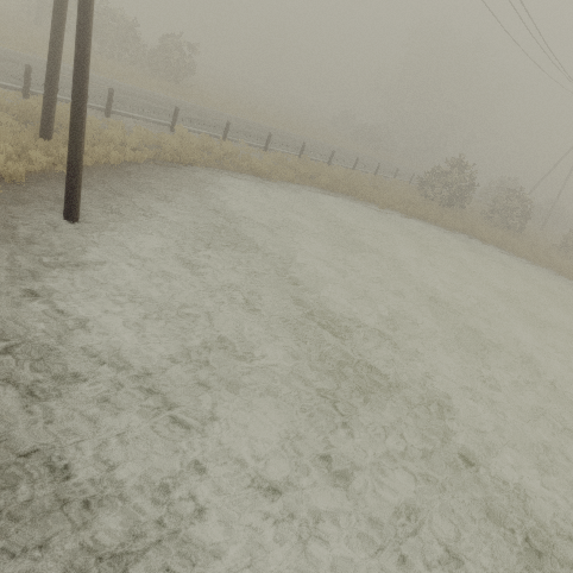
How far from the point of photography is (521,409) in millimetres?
8224

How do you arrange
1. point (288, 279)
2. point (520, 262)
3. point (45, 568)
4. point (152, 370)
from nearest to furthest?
1. point (45, 568)
2. point (152, 370)
3. point (288, 279)
4. point (520, 262)

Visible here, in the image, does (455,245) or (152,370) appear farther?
(455,245)

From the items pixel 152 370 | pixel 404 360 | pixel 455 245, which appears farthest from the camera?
pixel 455 245

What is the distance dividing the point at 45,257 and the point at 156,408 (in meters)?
3.64

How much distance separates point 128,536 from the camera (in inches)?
156

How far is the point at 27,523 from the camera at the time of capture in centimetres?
380

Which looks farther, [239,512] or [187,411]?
[187,411]

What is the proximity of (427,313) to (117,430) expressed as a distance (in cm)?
858

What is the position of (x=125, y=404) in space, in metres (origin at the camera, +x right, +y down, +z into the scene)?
(-2.00, 1.47, 5.12)

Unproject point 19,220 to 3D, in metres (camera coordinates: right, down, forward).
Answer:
(-4.95, -1.27, 7.52)

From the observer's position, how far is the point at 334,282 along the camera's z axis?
33.8ft

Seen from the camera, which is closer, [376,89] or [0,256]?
[0,256]

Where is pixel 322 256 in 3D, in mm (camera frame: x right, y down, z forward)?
(1145, -956, 11523)

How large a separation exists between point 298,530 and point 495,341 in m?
8.71

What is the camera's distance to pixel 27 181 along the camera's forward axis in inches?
347

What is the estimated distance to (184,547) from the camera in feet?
13.2

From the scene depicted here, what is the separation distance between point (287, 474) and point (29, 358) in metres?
3.59

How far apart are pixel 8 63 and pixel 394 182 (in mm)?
20437

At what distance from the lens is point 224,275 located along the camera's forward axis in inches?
337

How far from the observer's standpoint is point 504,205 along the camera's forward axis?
2689 centimetres

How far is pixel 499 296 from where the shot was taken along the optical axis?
1459cm
